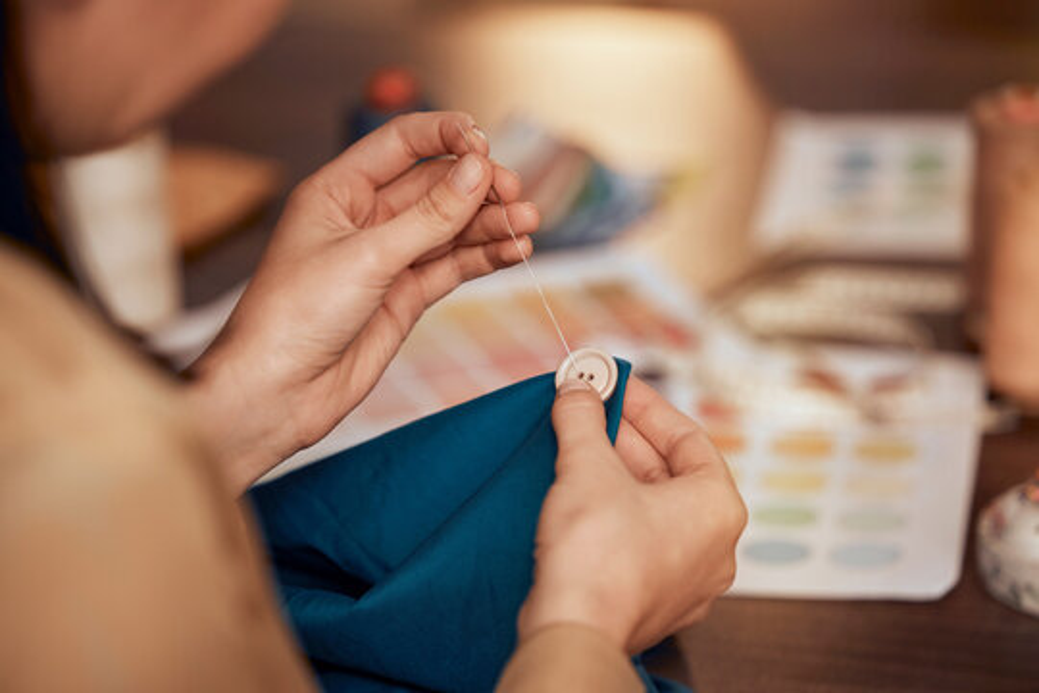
Query: Give the 3D distance separating the blurred container at (x=122, y=230) and the spot at pixel (x=818, y=139). (in meters) Number only.
Result: 0.56
Query: Give an estimate of the distance between the spot at pixel (x=649, y=459) and the spot at pixel (x=216, y=187). (in meters) Number only.
Result: 0.69
Query: Could you estimate how far the blurred container at (x=122, y=230) is from the camera, in meters? Number only.
Result: 1.21
Query: Check whether the distance from the camera to the spot at pixel (x=818, y=139) exceeds 1 m.
Result: Yes.
